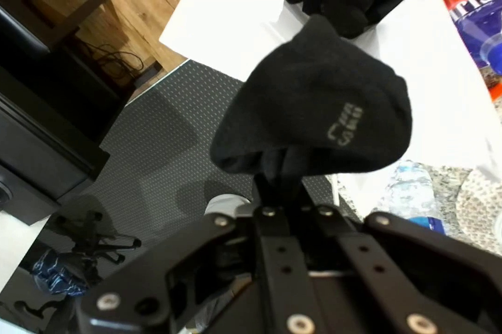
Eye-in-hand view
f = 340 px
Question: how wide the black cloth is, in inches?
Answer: 2.4 inches

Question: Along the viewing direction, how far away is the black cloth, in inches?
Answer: 4.9 inches

